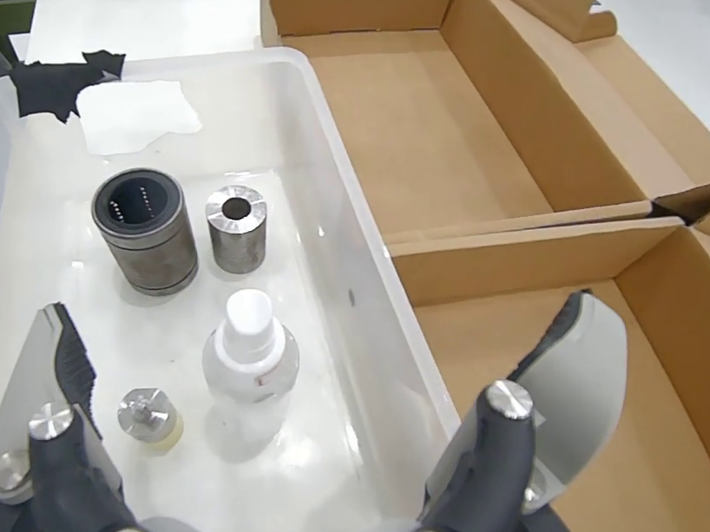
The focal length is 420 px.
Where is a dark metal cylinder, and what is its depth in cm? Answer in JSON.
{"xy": [164, 238], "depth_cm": 23.6}
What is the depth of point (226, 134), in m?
0.308
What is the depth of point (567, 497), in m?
0.235
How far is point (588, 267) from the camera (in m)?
0.289
